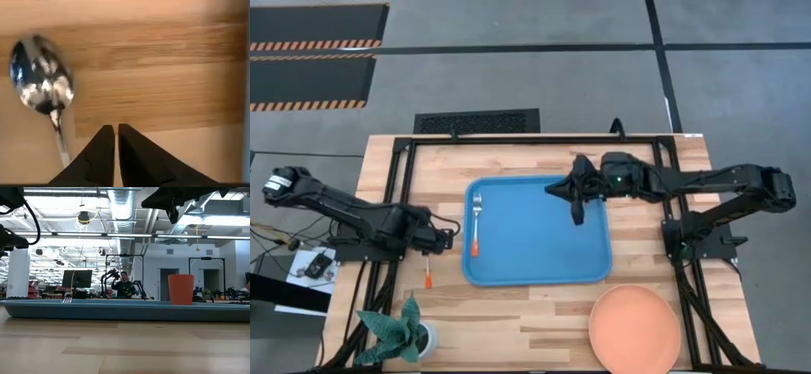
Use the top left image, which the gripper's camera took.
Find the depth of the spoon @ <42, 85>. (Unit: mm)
around 120 millimetres

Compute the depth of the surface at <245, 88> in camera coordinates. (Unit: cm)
around 17.4 centimetres

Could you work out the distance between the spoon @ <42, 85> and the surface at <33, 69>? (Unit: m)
around 0.009 metres

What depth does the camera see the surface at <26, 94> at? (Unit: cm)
around 12.0 centimetres

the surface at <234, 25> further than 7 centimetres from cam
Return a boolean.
true

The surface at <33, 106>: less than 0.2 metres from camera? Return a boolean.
true

